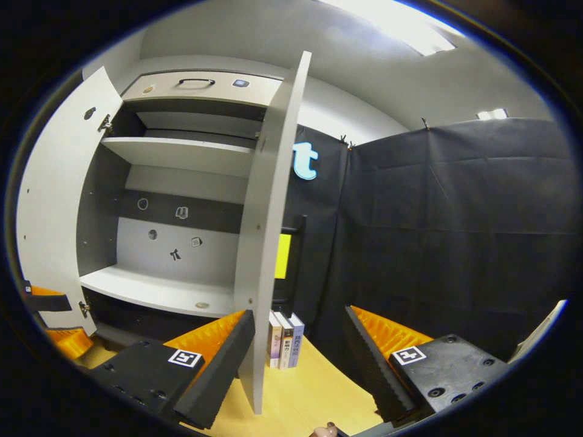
Distance of the point at x=139, y=281 from the lens?
A. 19.7 centimeters
B. 91.6 centimeters
C. 42.5 centimeters
C
Report the depth value at the point at x=296, y=163.
A. 231.0 centimeters
B. 48.4 centimeters
C. 22.1 centimeters
D. 105.7 centimeters
D
Report the depth value at the point at x=172, y=184.
A. 57.6 centimeters
B. 34.5 centimeters
C. 96.1 centimeters
D. 20.6 centimeters
A
Give the 3D distance separating the point at x=198, y=135 and the point at x=139, y=281.
A. 230.5 centimeters
B. 62.7 centimeters
C. 120.2 centimeters
B
